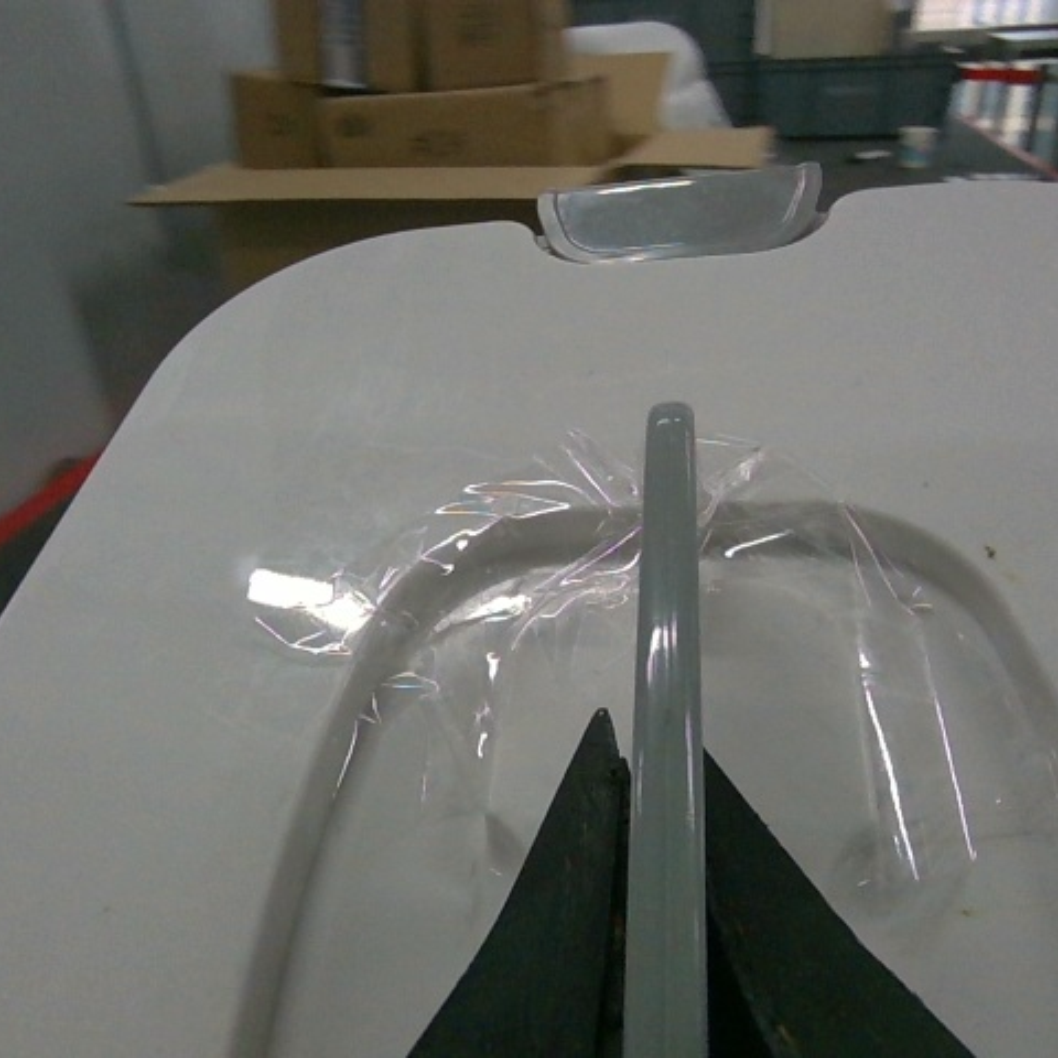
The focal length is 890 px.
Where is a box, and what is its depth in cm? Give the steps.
Position in the image: (477, 42)
Opposite edges: (422, 45), (563, 45)
Size in the image = 563 - 422 = 141 px
True size ≈ 14.8 cm
Depth = focal length * true size / size in the image = 890 * 14.8 / 141 = 93.4 cm
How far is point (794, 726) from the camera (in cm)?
11.7
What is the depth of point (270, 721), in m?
0.12
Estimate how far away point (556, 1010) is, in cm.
6.1
